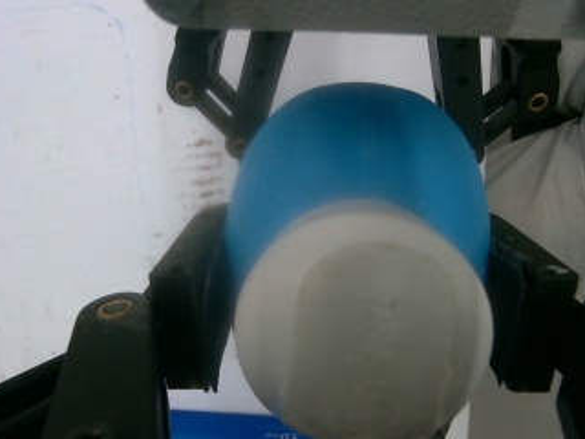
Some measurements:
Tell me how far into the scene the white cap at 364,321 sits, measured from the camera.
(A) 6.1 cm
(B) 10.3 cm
(A) 6.1 cm
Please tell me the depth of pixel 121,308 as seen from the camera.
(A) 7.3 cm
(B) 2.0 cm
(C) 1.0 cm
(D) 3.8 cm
(A) 7.3 cm
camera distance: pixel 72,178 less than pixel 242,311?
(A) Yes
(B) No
(B) No
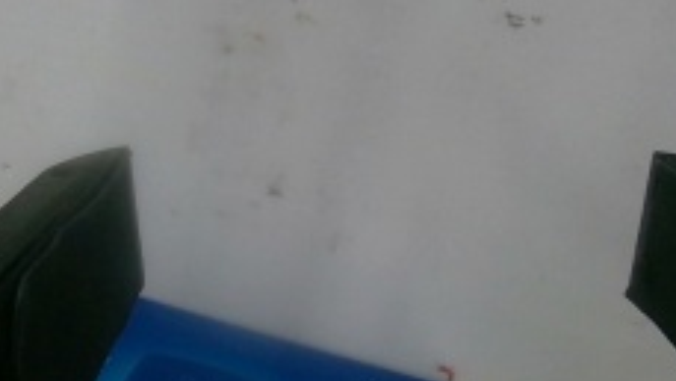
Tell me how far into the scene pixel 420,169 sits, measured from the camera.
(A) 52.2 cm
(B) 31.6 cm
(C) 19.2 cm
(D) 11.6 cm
(B) 31.6 cm
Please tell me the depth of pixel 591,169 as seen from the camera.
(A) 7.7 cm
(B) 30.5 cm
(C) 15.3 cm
(B) 30.5 cm
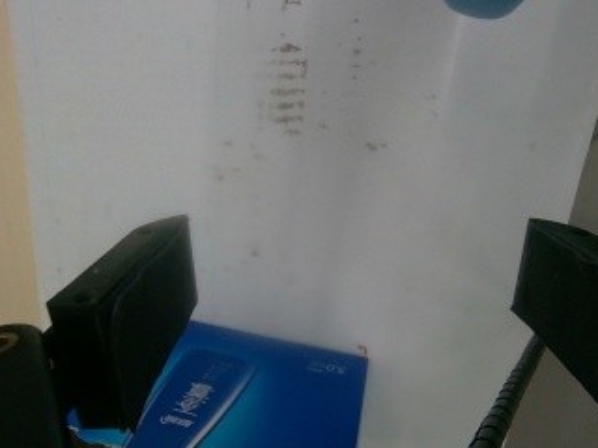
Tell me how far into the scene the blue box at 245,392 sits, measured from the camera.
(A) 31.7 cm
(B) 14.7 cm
(A) 31.7 cm
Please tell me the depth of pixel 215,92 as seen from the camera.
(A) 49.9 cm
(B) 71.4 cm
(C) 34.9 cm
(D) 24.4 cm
(C) 34.9 cm
